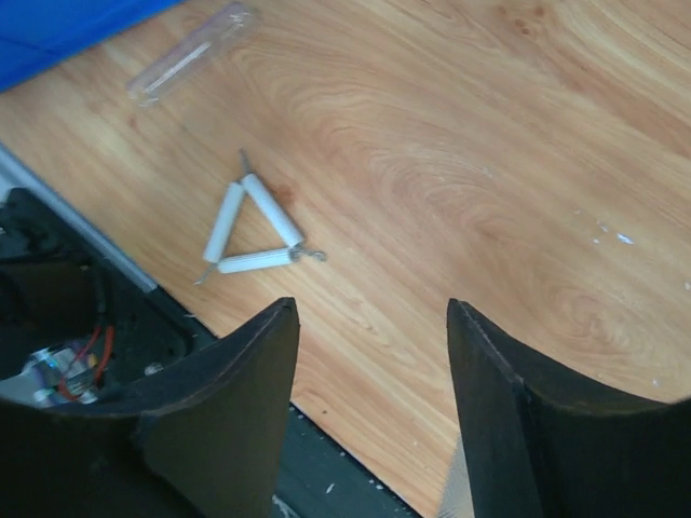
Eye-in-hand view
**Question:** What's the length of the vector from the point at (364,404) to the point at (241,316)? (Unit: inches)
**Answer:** 4 inches

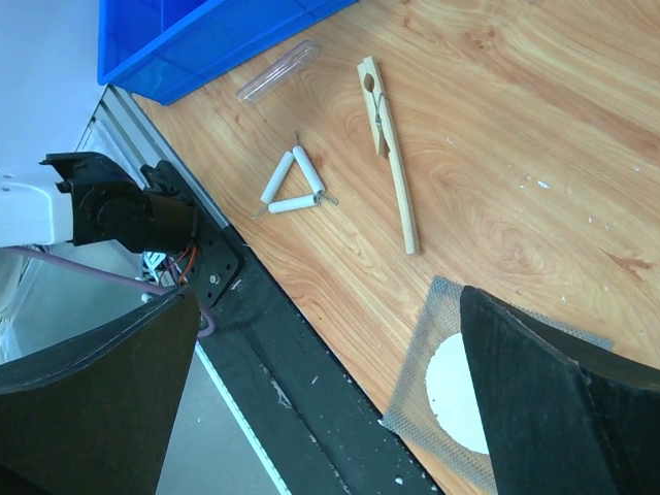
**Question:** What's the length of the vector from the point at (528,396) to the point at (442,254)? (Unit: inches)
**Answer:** 10 inches

